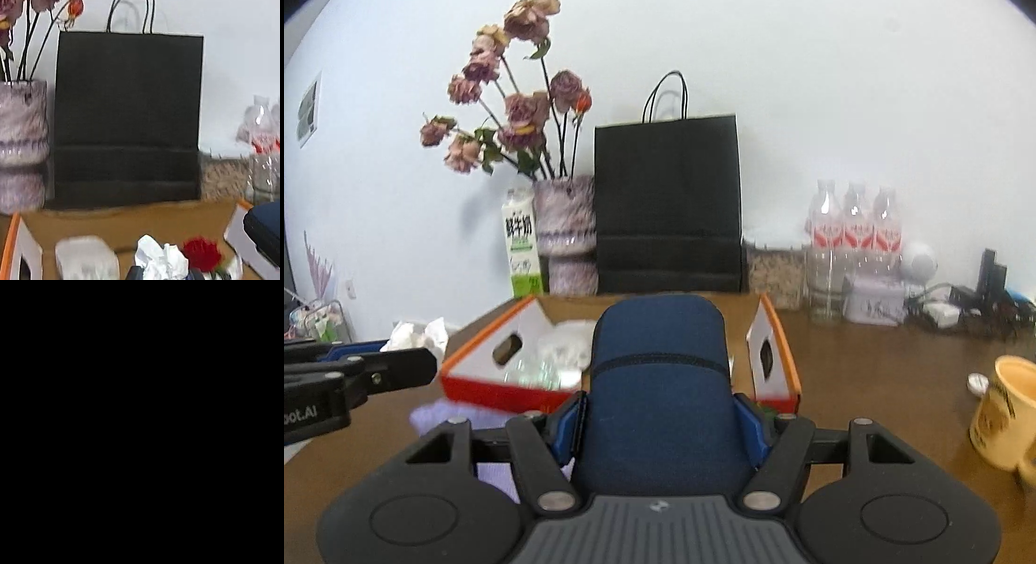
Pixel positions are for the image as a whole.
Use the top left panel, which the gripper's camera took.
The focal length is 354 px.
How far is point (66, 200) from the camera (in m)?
0.618
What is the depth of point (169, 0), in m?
0.648
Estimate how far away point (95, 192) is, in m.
0.625
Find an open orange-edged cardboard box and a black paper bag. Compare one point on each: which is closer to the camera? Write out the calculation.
Open orange-edged cardboard box: at (17, 260), depth ~ 35.5 cm
Black paper bag: at (127, 118), depth ~ 60.2 cm
Depths: 35.5 < 60.2
Answer: open orange-edged cardboard box
